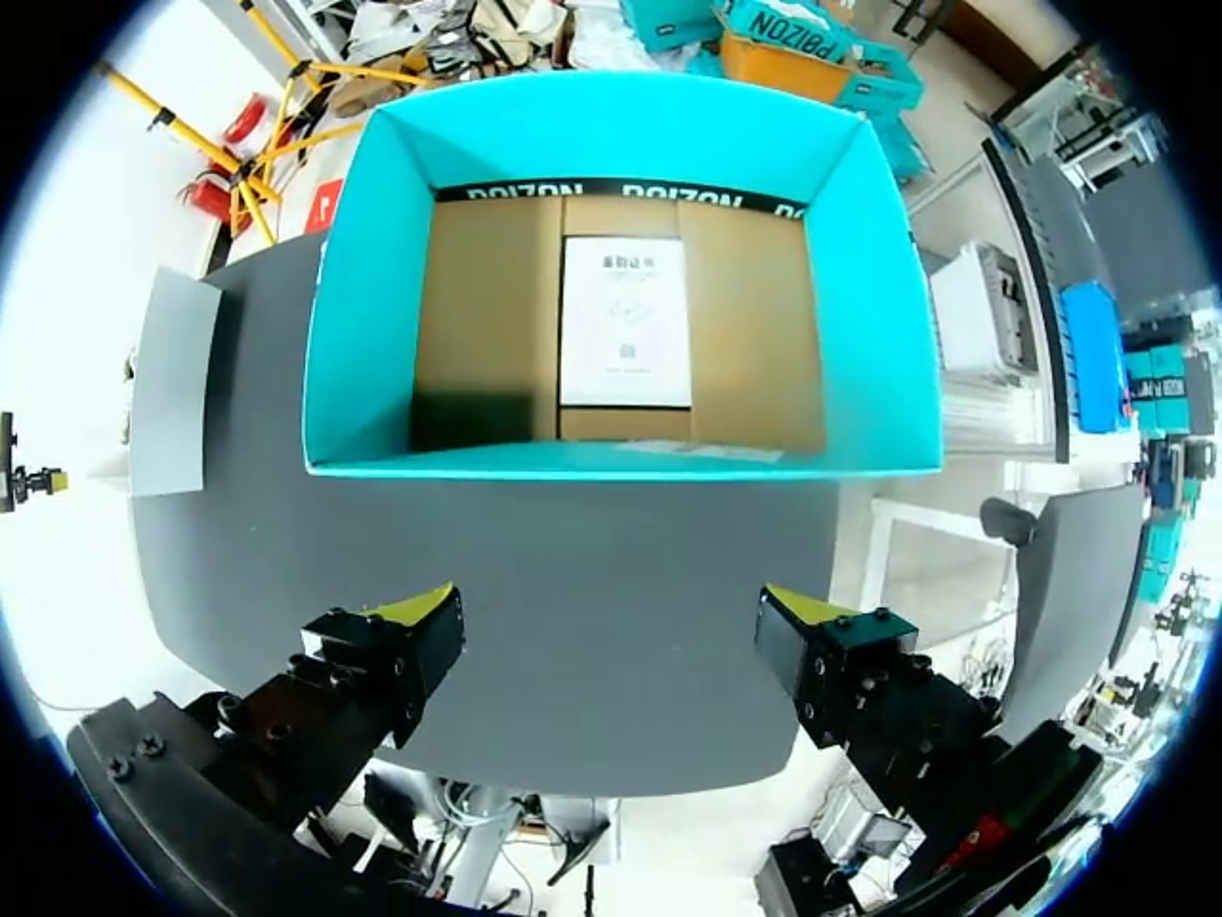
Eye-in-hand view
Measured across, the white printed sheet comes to 11 cm.
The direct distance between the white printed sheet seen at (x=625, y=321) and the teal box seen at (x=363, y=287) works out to 22 cm.
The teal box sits 24 cm from the camera.
